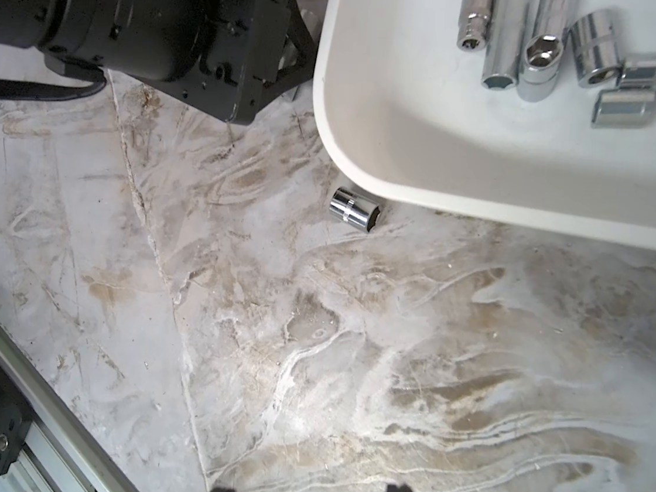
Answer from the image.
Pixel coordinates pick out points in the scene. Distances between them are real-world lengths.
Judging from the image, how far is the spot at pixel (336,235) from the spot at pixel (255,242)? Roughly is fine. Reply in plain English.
From the spot at pixel (336,235) to the spot at pixel (255,242) it is 6 centimeters.

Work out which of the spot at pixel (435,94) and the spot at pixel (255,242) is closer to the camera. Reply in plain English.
In the comparison between the spot at pixel (435,94) and the spot at pixel (255,242), the closer to the camera is the spot at pixel (435,94).

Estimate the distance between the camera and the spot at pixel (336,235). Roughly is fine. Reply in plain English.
By my estimate, the spot at pixel (336,235) is 24 centimeters from the camera.

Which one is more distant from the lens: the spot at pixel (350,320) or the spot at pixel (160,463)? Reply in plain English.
Checking the spot at pixel (350,320) against the spot at pixel (160,463), the farther from the camera turns out to be the spot at pixel (160,463).

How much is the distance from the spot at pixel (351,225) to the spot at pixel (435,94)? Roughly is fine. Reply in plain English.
The spot at pixel (435,94) lies at a distance from the spot at pixel (351,225) of about 8 centimeters.

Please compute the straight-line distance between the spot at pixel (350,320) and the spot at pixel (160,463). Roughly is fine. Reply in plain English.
The segment joining the spot at pixel (350,320) and the spot at pixel (160,463) has a length of 18 centimeters.

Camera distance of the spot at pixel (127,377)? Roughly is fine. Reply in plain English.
The range from the camera to the spot at pixel (127,377) is 29 centimeters.

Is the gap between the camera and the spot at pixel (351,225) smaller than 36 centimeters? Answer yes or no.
yes

